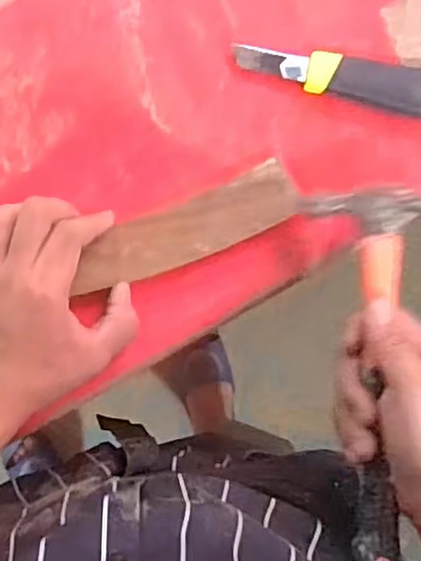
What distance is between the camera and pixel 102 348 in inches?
17.71

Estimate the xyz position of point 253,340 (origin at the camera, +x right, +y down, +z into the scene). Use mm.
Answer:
(86, 129, 1468)

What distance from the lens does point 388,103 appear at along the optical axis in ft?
1.71

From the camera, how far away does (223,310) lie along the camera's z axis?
507 millimetres

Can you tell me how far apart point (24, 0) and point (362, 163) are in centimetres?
28.8

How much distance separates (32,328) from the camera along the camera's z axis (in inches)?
16.40

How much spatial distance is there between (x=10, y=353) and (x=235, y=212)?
0.635 ft

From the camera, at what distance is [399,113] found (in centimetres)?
52.1

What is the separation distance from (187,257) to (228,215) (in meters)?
0.04

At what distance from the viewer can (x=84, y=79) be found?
19.62 inches

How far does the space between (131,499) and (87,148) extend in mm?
255

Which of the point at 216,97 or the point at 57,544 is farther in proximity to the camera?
the point at 216,97

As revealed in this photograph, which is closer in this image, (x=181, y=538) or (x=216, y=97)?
(x=181, y=538)

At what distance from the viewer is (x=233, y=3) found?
1.729ft

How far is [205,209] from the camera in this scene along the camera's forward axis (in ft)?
1.62

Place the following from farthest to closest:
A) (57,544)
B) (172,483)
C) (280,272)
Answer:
(280,272) > (172,483) > (57,544)

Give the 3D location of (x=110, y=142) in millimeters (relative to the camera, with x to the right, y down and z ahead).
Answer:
(-77, -105, 497)

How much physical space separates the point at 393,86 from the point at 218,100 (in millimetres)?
128

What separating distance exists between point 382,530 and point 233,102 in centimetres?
32.1

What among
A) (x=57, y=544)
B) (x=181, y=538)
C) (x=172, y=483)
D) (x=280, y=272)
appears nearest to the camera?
(x=57, y=544)

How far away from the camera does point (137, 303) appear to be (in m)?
0.48

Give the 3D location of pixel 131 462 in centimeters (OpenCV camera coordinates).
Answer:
(-6.3, 14.1, 51.3)

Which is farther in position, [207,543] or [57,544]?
[207,543]
